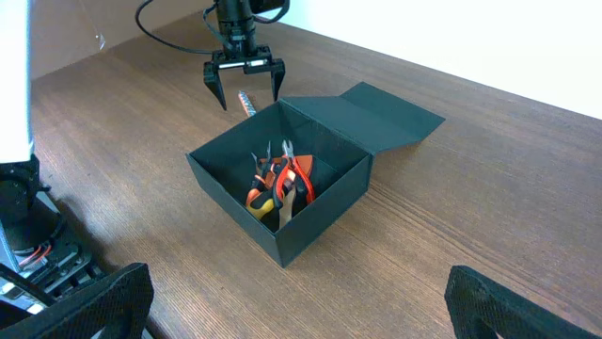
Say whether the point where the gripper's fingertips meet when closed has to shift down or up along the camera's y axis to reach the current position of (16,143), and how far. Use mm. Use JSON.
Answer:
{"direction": "up", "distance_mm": 62}

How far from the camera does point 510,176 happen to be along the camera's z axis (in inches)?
19.06

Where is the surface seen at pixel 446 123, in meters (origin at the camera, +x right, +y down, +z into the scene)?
(0.282, -0.085, 0.578)

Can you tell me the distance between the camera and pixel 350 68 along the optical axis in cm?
73.7

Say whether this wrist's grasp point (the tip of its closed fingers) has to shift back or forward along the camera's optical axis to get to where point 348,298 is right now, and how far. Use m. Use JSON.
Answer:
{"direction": "forward", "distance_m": 0.277}

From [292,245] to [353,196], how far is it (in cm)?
12.3

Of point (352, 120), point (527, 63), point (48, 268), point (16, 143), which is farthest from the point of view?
point (527, 63)

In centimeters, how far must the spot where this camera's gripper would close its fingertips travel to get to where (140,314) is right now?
4.7

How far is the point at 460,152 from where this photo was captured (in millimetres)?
528

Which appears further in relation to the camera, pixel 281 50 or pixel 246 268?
pixel 281 50

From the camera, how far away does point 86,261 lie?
0.40m

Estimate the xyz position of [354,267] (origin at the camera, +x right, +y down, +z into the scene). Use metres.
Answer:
(0.073, 0.130, 0.397)

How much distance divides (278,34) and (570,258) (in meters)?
0.82

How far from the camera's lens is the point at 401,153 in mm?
533

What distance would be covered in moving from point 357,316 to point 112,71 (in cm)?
83.5

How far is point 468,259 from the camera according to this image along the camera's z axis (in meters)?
0.40

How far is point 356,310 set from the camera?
1.187ft

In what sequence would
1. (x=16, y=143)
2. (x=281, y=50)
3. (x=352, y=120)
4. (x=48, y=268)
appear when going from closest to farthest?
(x=16, y=143)
(x=48, y=268)
(x=352, y=120)
(x=281, y=50)

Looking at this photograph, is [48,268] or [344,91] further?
[344,91]

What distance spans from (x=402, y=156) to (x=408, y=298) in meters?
0.24

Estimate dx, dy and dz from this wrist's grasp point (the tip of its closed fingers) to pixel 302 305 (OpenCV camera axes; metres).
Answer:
(0.005, 0.132, 0.275)

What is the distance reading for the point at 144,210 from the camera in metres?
0.48

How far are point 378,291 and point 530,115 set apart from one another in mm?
478

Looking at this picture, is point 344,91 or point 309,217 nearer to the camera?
point 309,217

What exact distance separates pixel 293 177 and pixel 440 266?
23.0 cm

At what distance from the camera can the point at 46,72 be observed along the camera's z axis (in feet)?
2.66

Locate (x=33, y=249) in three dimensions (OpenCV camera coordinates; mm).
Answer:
(-352, 107, 402)
